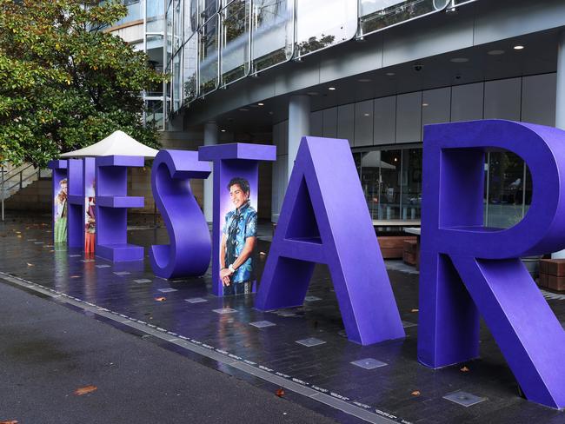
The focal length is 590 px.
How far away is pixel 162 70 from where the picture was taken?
28.6 metres

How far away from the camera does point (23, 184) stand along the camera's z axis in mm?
30562

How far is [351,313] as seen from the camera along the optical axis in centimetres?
660

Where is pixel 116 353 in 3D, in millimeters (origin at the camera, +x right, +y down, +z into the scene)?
(-1719, 1467, 6074)

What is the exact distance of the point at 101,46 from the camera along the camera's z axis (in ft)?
63.8

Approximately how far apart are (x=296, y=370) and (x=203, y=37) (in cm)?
1574

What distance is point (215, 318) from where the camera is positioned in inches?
303

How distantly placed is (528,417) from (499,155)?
11229mm

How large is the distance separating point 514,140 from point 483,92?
10477 millimetres

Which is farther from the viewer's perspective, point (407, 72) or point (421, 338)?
point (407, 72)

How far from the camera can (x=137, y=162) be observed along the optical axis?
13.3 m

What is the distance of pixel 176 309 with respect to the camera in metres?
8.16

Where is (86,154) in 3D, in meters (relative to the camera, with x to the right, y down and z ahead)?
(-5.30, -1.56, 15.81)

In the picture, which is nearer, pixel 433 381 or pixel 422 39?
pixel 433 381

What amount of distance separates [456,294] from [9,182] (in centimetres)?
2968

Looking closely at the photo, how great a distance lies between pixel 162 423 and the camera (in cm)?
438

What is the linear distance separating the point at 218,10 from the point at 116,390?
14.9m

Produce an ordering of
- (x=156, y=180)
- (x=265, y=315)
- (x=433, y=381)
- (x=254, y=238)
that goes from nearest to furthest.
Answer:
(x=433, y=381) → (x=265, y=315) → (x=254, y=238) → (x=156, y=180)

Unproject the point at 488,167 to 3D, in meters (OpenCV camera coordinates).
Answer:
(5.29, -1.15, 15.00)

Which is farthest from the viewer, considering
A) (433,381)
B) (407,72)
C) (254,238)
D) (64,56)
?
(64,56)

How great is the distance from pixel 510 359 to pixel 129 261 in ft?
30.5

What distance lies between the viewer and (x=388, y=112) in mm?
17453
